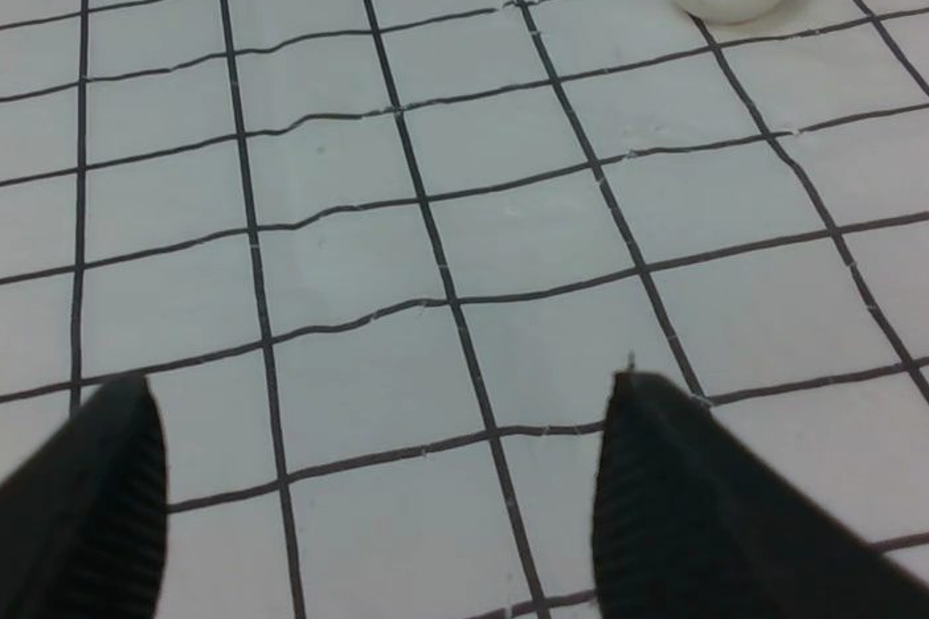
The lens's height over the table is 23.3 centimetres.
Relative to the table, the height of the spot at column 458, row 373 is 0.0 centimetres.
